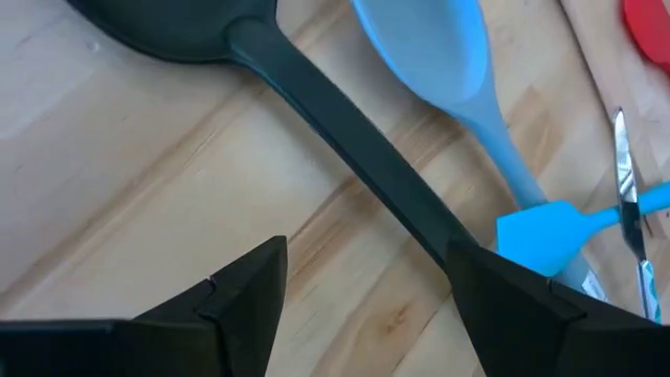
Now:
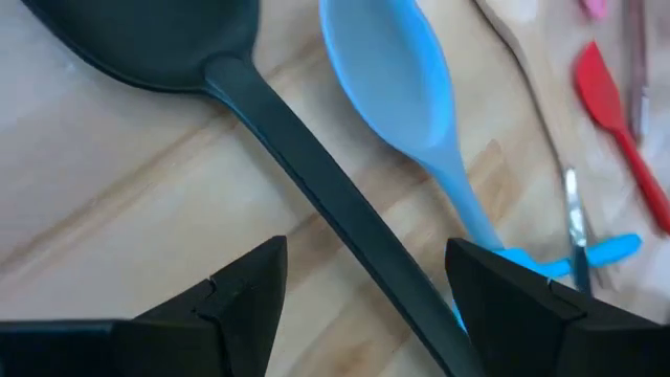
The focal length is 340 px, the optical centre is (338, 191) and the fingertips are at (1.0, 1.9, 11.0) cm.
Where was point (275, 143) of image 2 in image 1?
[310, 110]
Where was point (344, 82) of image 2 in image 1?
[375, 34]
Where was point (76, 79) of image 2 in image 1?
[104, 57]
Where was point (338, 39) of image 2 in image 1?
out of view
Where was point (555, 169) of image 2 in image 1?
[600, 114]
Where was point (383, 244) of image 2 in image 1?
[423, 203]
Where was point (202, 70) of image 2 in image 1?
[226, 38]
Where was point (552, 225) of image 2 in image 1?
[598, 172]
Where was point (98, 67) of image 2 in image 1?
[124, 43]
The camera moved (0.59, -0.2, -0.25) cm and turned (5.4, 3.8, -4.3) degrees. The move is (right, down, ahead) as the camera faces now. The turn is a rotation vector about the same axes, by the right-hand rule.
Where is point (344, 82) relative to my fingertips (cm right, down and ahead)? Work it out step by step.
In image 1: (375, 34)
Lens distortion: small
Without the rotation = (375, 34) rotated by (-5.4, -3.8, 4.3) degrees = (361, 74)
Shift in x = 361 - 344 = 17 px
Pixels from centre = 361 - 338 = 23 px
Depth = (focal length * move right - pixels from centre * move ahead) / shift = (340 * 0.59 - 23 * (-0.25)) / 17 = (200.6 - (-5.75)) / 17 = 206.35 / 17 = 12.1 cm
Right of the camera = (x - centre x) * depth / focal length = (344 - 338) * 12.1 / 340 = 0.2 cm
Down from the camera = (y - centre y) * depth / focal length = (82 - 191) * 12.1 / 340 = -3.9 cm
Offset = (right, down, depth) - fingertips = (0.2, -3.9, 12.1) - (1.0, 1.9, 11.0) = (-0.8, -5.8, 1.1) cm
Between the fingers? no
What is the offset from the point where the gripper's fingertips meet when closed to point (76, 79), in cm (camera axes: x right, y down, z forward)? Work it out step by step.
In image 1: (104, 57)
Lens distortion: small
Without the rotation = (104, 57) rotated by (-5.4, -3.8, 4.3) degrees = (88, 69)
Shift in x = 88 - 76 = 12 px
Pixels from centre = 88 - 338 = -250 px
Depth = (focal length * move right - pixels from centre * move ahead) / shift = (340 * 0.59 - (-250) * (-0.25)) / 12 = (200.6 - 62.5) / 12 = 138.1 / 12 = 11.5 cm
Right of the camera ~ -9.0 cm
Down from the camera ~ -3.9 cm
Offset = (right, down, depth) - fingertips = (-9.0, -3.9, 11.5) - (1.0, 1.9, 11.0) = (-10.0, -5.8, 0.5) cm
Between the fingers? no
